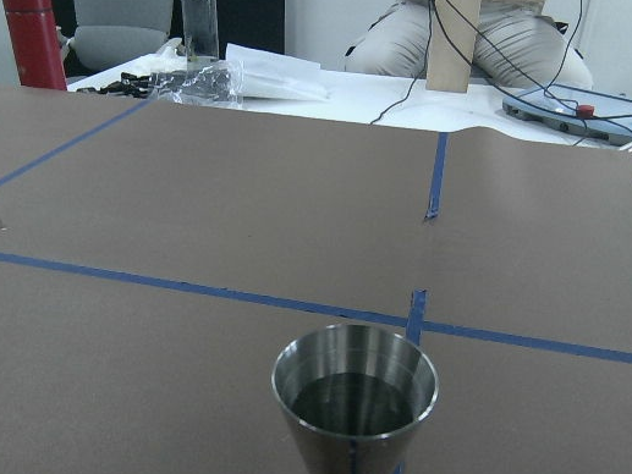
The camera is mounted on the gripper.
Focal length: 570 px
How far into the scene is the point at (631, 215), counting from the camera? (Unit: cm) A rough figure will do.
52

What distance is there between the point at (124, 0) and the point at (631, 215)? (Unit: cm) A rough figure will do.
238

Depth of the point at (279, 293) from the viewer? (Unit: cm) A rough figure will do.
40

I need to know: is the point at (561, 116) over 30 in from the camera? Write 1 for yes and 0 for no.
1

